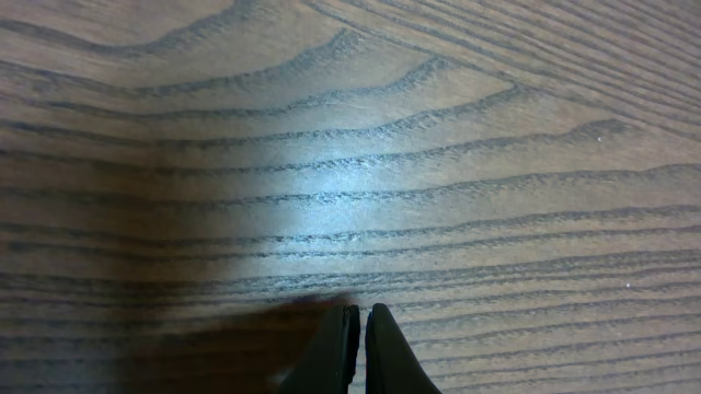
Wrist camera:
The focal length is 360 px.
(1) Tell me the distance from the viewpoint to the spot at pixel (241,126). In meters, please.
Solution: 0.097 meters
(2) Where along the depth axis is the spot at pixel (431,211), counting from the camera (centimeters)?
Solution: 11.4 centimeters
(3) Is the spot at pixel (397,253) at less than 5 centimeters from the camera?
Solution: no
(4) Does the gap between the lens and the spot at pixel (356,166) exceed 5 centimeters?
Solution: yes
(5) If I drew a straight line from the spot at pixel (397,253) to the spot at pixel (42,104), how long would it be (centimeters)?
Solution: 9.9 centimeters
